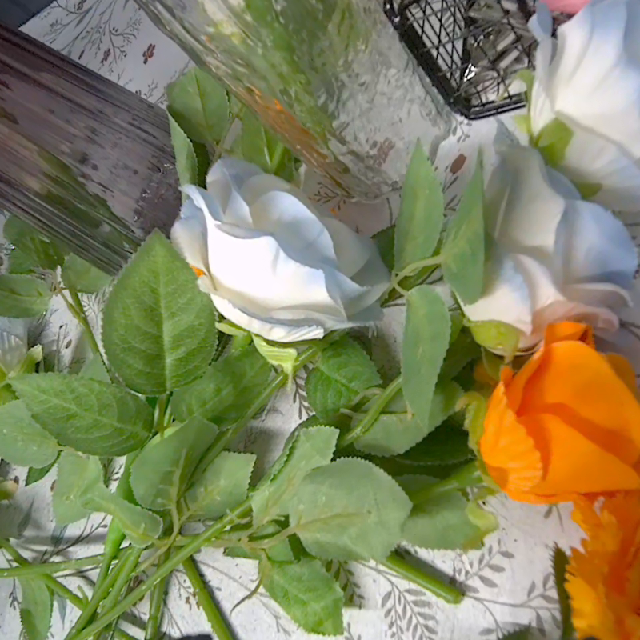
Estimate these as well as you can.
<question>A person facing the same way as the camera: which side of the cream rose located at (294, 276) is the orange rose located at (571, 439) on for them, left or right?</question>
<answer>Right</answer>
<question>If I poke the right side of the orange rose located at (571, 439), as seen in the image, does it move closer to the cream rose located at (294, 276)?</question>
<answer>Yes</answer>
